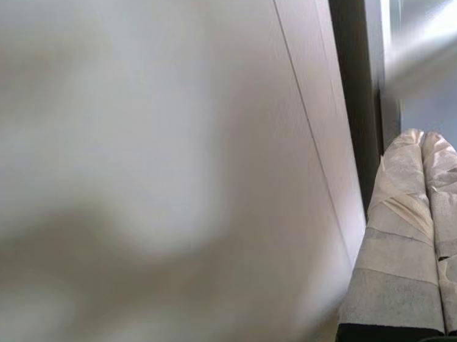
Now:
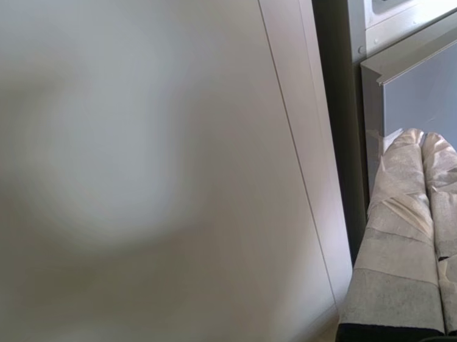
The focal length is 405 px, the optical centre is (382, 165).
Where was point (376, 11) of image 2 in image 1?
[394, 38]
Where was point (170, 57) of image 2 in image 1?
[212, 101]
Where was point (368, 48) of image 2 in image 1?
[386, 68]
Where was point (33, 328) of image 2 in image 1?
[103, 326]
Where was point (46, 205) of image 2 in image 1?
[112, 231]
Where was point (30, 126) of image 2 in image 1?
[100, 172]
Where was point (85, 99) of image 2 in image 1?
[143, 144]
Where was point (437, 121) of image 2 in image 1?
[449, 122]
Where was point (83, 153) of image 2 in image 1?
[141, 187]
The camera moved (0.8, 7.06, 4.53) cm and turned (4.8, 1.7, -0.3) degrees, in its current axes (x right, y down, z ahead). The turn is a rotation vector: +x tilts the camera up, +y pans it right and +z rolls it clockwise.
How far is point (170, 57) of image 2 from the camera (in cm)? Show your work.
In image 1: (212, 101)
Lens distortion: small
Corrected for the turn = (212, 101) rotated by (-4.8, -1.7, 0.3) degrees = (200, 134)
Parallax in y = 134 − 57 = 77 px
Pixels from centre = 134 − 165 = -31 px
Depth = (focal length × move down − pixels from centre × move ahead) ÷ parallax = (405 × 7.06 − (-31) × 4.53) ÷ 77 = (2859.3 − (-140.43)) ÷ 77 = 2999.73 ÷ 77 = 39.0 cm
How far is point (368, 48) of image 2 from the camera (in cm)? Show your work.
In image 1: (386, 68)
Lens distortion: small
Corrected for the turn = (386, 68) rotated by (-4.8, -1.7, 0.3) degrees = (374, 103)
Parallax in y = 103 − 48 = 55 px
Pixels from centre = 103 − 165 = -62 px
Depth = (focal length × move down − pixels from centre × move ahead) ÷ parallax = (405 × 7.06 − (-62) × 4.53) ÷ 55 = (2859.3 − (-280.86)) ÷ 55 = 3140.16 ÷ 55 = 57.1 cm
